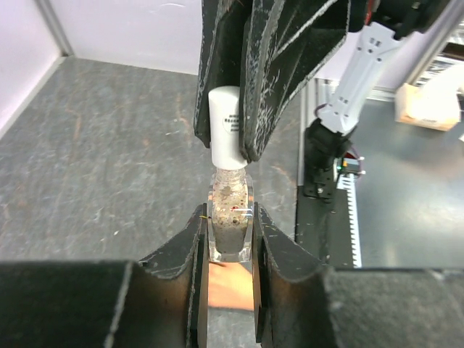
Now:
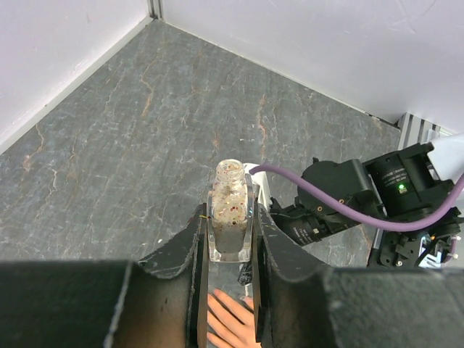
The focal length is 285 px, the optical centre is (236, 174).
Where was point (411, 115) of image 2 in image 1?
hidden
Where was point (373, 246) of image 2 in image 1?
[298, 184]
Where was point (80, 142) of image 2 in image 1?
[22, 175]
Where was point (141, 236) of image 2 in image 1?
[98, 234]
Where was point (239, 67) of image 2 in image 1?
[152, 77]
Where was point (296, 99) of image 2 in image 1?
hidden
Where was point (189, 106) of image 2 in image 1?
[115, 119]
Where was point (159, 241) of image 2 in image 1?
[115, 233]
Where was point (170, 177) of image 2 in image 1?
[113, 180]
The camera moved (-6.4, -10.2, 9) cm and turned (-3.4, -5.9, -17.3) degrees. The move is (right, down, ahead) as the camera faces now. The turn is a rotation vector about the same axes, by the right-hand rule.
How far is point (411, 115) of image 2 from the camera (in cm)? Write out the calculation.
Same point in image 1: hidden, so can't triangulate
Depth by eye ≈ 71.1 cm
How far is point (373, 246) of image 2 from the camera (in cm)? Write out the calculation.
Same point in image 1: (298, 184)
Lens distortion: small
Corrected for the turn = (298, 184) rotated by (3.4, 5.9, 17.3) degrees = (325, 190)
Parallax in y = 190 - 246 = -56 px
Pixels from centre = 190 - 174 = 16 px
Depth = (focal length × move down - pixels from centre × move ahead) / parallax = (285 × (-10.2) - 16 × 9) / (-56) = (-2907 - 144) / (-56) = -3051 / (-56) = 54.5 cm
